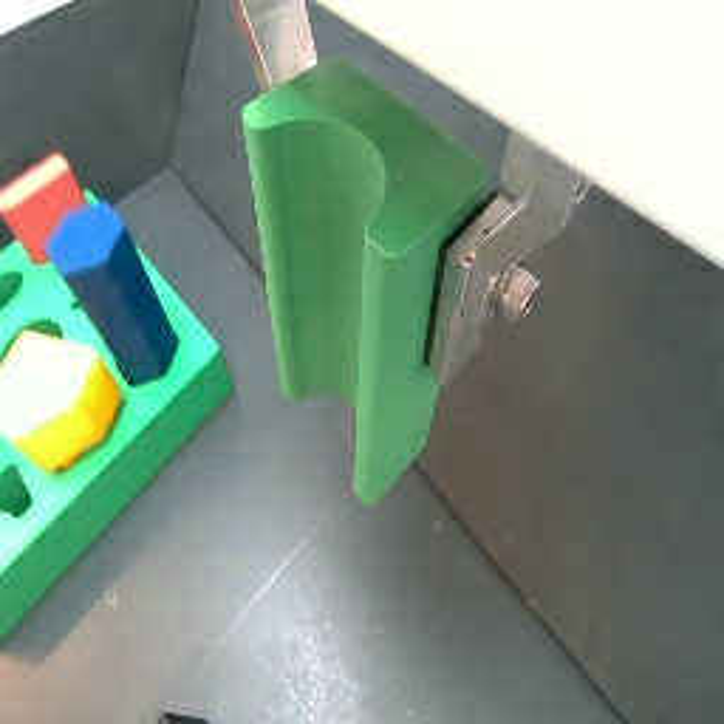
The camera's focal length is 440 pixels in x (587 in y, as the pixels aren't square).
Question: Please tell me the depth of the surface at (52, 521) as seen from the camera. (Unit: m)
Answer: About 0.312 meters.

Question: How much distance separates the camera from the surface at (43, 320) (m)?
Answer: About 0.390 meters.

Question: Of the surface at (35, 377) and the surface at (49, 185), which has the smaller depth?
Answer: The surface at (35, 377).

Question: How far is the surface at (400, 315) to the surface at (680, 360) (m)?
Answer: About 0.234 meters.

